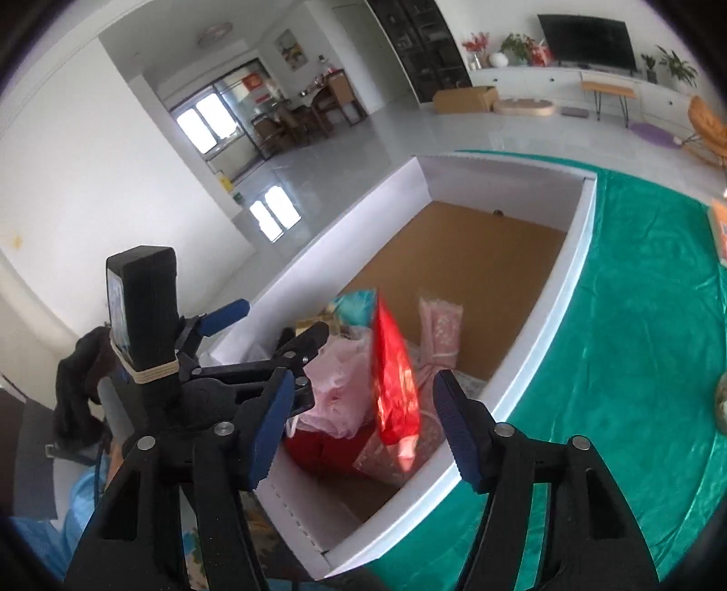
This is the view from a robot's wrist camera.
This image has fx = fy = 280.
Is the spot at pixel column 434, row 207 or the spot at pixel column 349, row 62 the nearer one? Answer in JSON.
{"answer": "spot at pixel column 434, row 207"}
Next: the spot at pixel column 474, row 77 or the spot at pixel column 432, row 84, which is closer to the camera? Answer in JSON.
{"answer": "spot at pixel column 474, row 77"}
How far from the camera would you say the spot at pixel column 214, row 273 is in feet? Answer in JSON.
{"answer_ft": 6}
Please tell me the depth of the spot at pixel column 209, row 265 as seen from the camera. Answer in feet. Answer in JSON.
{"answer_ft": 6}
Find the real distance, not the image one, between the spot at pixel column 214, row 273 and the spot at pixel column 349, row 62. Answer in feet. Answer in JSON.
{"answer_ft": 11}
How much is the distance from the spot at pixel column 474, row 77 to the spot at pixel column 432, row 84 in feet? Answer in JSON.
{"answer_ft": 2}
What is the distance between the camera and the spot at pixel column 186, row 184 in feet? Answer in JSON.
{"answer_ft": 5}
